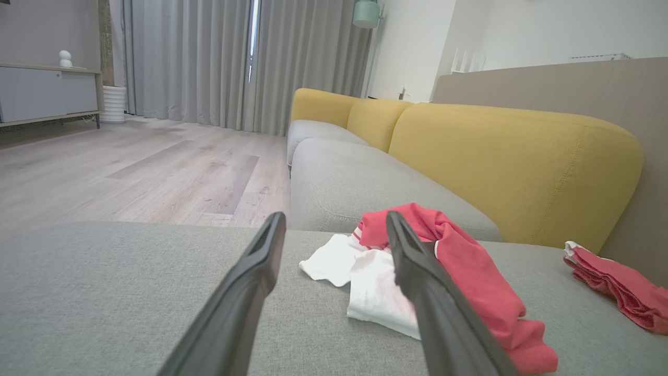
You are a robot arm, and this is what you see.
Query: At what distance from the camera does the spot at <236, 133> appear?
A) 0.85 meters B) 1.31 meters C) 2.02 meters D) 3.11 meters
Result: D)
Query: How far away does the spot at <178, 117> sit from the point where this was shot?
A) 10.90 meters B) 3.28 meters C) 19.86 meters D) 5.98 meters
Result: B)
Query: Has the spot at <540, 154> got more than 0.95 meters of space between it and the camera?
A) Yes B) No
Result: B)
